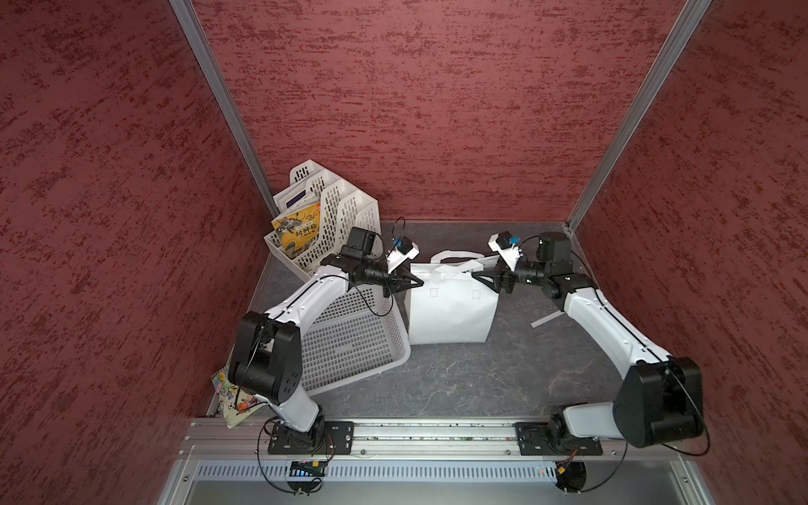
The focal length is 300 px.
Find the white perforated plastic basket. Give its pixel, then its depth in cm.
(361, 332), 92.7 cm
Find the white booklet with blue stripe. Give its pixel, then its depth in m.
(301, 198), 0.968 m
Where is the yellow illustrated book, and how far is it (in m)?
(296, 230), 0.983 m
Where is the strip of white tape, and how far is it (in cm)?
(540, 322), 95.9 cm
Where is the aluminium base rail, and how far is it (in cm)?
(376, 440), 76.4 cm
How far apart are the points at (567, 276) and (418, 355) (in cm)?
47.5
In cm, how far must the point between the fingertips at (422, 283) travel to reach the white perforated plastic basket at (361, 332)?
27.7
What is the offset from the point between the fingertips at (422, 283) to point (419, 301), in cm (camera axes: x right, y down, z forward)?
-0.6, 5.0, 1.1
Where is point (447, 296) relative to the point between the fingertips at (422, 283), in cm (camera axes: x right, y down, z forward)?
6.8, 3.4, 0.8
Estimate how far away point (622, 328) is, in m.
0.50
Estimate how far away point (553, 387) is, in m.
0.84
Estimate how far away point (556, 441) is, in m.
0.68
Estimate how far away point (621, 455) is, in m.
0.71
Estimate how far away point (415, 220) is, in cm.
127.0
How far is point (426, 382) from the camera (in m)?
0.84
